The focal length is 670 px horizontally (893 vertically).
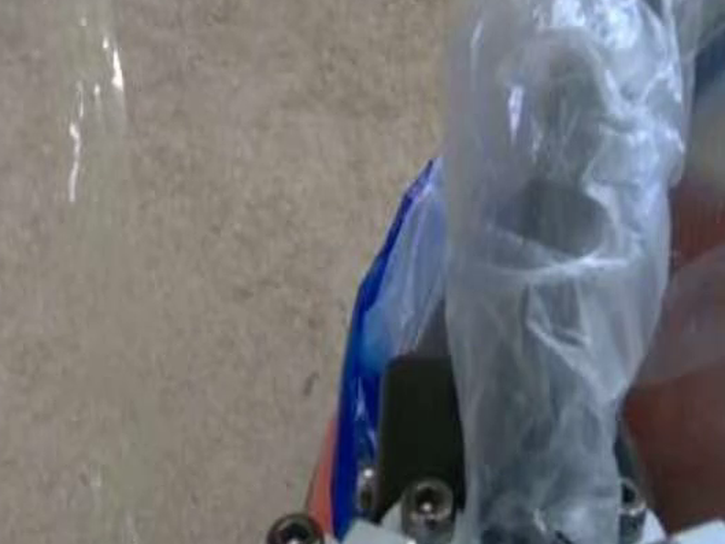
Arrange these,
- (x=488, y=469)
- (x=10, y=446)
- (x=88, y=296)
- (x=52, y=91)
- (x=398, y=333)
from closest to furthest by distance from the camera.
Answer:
(x=488, y=469) < (x=398, y=333) < (x=10, y=446) < (x=88, y=296) < (x=52, y=91)

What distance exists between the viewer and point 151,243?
42.3cm

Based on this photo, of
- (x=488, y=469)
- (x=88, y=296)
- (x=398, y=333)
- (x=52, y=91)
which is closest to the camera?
(x=488, y=469)

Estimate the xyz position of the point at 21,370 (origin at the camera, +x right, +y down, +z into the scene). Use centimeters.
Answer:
(-18.8, 4.2, 38.3)

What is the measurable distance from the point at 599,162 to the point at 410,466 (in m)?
0.046

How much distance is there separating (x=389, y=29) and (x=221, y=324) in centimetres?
21.9

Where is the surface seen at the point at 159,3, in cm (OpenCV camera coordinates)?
(-13.7, -13.6, 48.0)

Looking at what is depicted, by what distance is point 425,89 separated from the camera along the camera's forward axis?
51.0cm

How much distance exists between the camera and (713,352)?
0.662 feet

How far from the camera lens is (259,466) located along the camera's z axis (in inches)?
15.49

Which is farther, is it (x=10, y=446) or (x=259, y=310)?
(x=259, y=310)

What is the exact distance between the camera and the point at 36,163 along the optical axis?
0.424 meters

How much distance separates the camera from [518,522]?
9.1 cm

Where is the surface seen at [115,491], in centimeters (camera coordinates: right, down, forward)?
(-13.5, 9.1, 37.3)

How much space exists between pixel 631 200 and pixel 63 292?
1.219ft

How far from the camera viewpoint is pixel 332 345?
427mm

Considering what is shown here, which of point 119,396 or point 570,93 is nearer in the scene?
point 570,93

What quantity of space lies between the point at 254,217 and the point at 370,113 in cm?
10.7

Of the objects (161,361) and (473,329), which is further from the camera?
(161,361)

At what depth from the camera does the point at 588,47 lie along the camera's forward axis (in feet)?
0.325

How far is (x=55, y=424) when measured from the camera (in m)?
0.377

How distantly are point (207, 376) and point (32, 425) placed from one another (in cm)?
9.4
